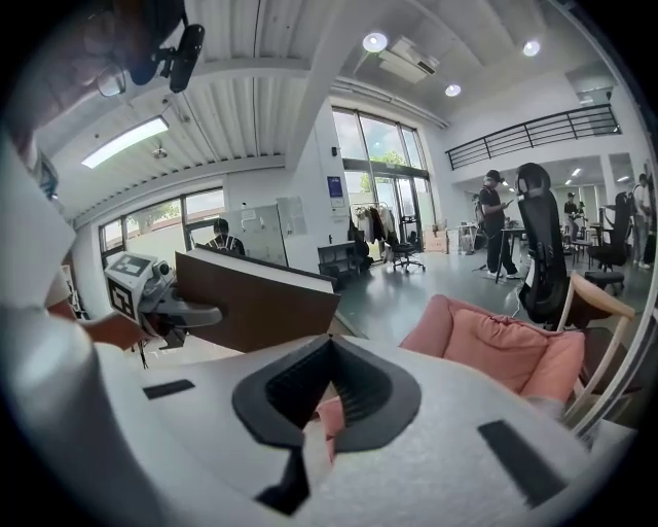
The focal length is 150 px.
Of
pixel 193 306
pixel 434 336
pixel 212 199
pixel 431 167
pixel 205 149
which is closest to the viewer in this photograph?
pixel 193 306

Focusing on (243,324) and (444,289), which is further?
(444,289)

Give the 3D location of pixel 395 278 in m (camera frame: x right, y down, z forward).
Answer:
(1.235, 0.421, 2.792)

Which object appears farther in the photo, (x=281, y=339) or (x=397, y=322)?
(x=397, y=322)

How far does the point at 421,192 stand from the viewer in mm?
4269

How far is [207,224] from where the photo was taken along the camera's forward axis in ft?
8.758

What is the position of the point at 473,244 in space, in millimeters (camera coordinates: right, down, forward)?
(4056, -329, 3467)

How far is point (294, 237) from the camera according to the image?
2.589 meters

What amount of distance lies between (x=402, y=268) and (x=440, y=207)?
9.084 ft

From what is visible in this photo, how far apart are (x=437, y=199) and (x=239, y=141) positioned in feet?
17.784

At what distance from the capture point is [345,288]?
2736mm

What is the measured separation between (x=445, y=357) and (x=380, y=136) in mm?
5109

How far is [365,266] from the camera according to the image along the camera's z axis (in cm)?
348.0

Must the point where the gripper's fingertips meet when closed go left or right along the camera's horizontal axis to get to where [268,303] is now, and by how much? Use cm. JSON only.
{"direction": "left", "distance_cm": 7.0}

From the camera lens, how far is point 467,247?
137.63 inches

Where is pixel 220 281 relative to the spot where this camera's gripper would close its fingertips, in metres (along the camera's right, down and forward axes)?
(-0.128, -0.022, 0.061)

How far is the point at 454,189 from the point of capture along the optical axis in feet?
14.622

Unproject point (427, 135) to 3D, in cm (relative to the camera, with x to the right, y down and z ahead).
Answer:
(334.0, -415.1, 401.5)

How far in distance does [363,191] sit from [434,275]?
8.134 ft

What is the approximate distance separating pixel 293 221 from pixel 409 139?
16.094 feet

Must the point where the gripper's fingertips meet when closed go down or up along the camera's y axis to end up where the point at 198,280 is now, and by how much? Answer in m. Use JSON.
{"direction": "up", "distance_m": 0.022}

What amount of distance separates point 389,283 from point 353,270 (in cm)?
88.1

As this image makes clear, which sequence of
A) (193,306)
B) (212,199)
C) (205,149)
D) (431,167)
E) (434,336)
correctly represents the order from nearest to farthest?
(193,306) → (434,336) → (205,149) → (212,199) → (431,167)

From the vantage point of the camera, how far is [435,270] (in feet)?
9.062

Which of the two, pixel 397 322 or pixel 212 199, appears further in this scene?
pixel 212 199

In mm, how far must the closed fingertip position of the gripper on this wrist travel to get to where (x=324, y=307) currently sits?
94

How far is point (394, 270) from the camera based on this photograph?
128.49 inches
